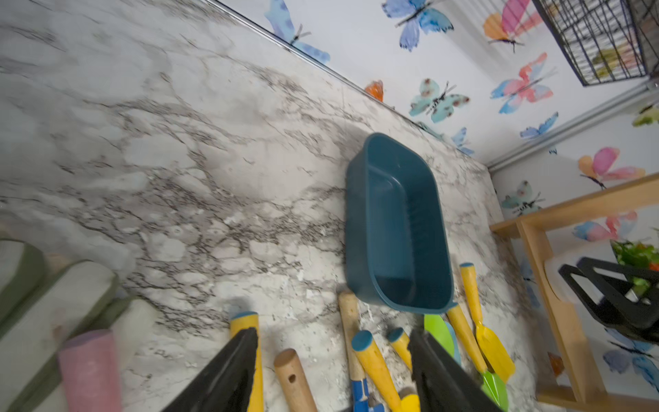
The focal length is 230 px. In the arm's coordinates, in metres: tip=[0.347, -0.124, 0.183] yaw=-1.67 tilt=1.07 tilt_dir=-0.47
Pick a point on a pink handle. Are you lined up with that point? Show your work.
Pink handle: pixel (88, 355)
Spot straight below the gripper: (234, 341)
Offset right in the image: about -0.097 m
Offset up in the image: about -0.008 m
Image right, in the arm's axes = (cos(yaw), sin(yaw)) = (cos(-1.67), sin(-1.67)) = (-0.099, -0.995)
Image up, in the arm's axes = (-sin(yaw), cos(yaw)) = (0.995, -0.099)
Move = offset right * image right + offset up * image up = -0.097 * (-0.099, -0.995) + (-0.008) * (0.995, -0.099) = (0.002, 0.097) m
New position = tip + move = (0.347, -0.124) + (0.002, 0.097) = (0.349, -0.027) m
Distance to move = sqrt(0.002^2 + 0.097^2) = 0.097 m
Lined up (within 0.02 m)? 0.097 >= 0.02, so no
